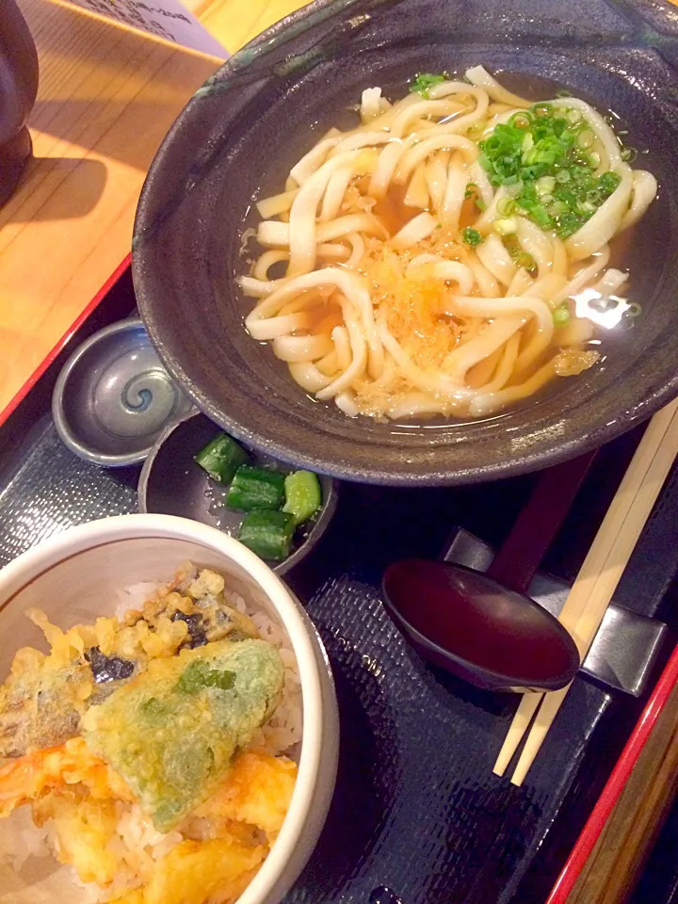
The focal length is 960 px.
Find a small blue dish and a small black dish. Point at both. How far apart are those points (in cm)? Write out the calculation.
Small blue dish: at (116, 396), depth ≈ 44.3 cm
Small black dish: at (208, 495), depth ≈ 42.2 cm
Gap in the image plane ≈ 6.4 cm
Depth gap = 44.3 - 42.2 = 2.1 cm
Straight-line distance = sqrt(gap in the image plane^2 + depth gap^2) = sqrt(6.4^2 + 2.1^2) = 6.7 cm
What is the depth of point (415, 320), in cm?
40.9
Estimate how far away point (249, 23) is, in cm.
51.6
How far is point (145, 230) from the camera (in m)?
0.38
